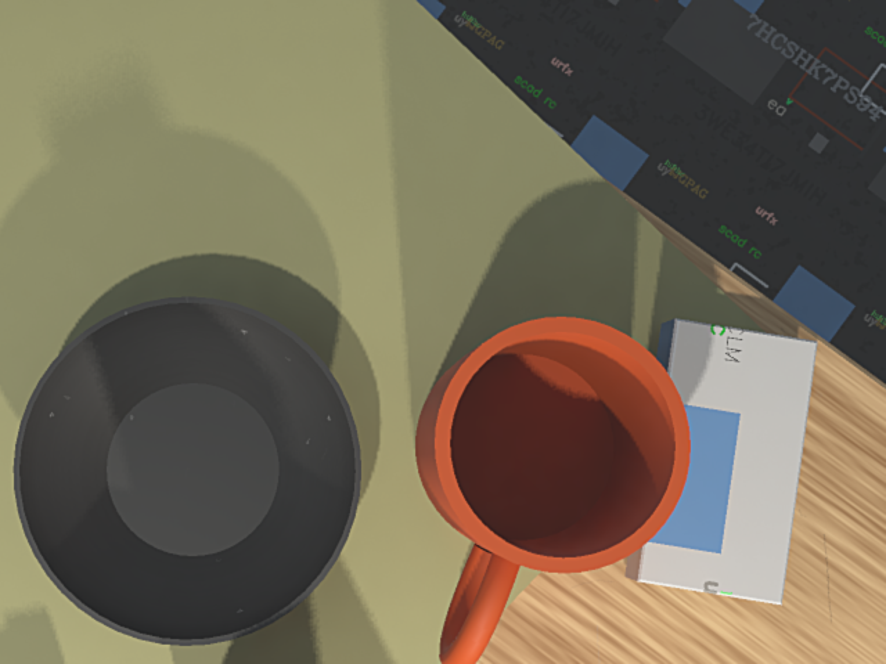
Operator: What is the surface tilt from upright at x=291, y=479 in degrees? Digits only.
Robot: 49
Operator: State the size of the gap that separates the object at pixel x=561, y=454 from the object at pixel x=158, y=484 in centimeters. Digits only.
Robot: 2
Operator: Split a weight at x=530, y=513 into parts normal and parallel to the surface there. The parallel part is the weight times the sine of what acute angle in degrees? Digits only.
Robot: 0
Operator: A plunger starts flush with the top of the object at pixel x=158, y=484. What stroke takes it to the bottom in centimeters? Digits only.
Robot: 3
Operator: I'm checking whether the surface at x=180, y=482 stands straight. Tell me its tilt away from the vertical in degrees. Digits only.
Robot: 90
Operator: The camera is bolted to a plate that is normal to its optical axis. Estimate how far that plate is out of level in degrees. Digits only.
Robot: 7
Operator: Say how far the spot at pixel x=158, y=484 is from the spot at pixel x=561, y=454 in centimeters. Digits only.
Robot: 15
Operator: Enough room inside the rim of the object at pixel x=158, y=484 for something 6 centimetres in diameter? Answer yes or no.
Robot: Yes.
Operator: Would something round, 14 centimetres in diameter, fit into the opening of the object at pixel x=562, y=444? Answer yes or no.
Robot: No.
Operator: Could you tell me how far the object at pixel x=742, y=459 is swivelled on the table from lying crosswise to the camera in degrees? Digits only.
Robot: 81
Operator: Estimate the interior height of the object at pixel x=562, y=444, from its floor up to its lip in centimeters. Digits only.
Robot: 9
